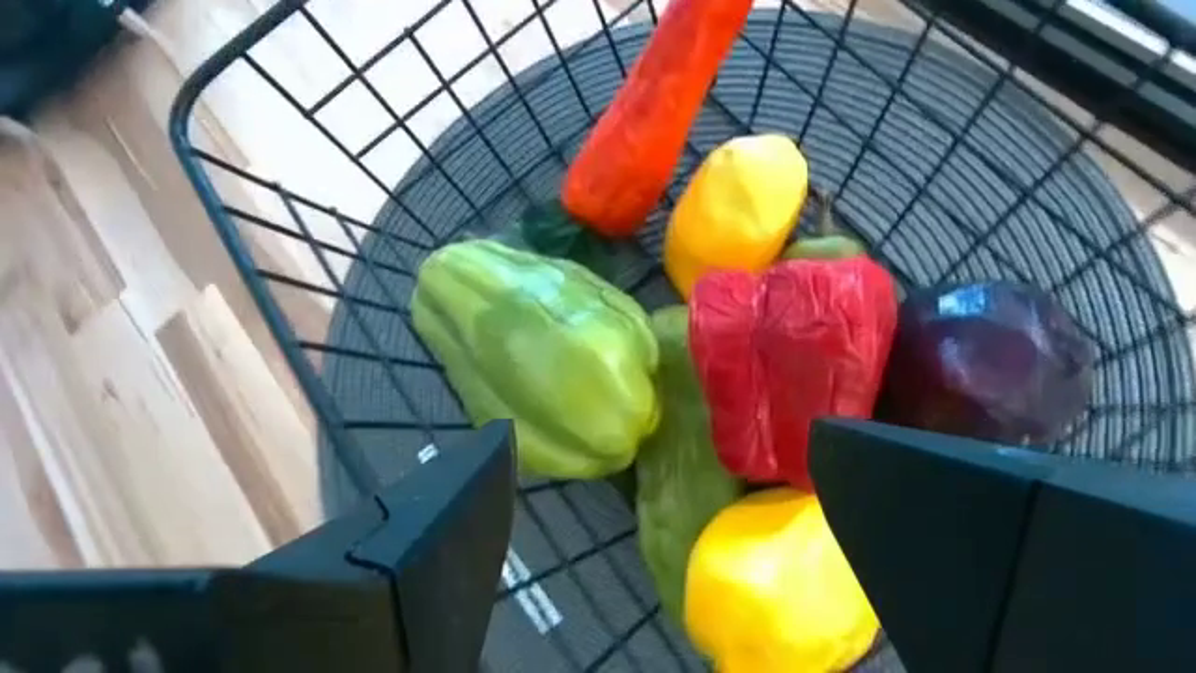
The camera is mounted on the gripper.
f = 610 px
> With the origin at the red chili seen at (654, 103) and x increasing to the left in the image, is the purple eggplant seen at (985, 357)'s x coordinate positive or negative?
Negative.
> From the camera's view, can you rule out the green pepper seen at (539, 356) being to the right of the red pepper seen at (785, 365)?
Yes.
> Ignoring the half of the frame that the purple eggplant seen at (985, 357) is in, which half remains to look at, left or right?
Left.
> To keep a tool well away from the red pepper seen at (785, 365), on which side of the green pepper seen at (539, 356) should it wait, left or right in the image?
Left.
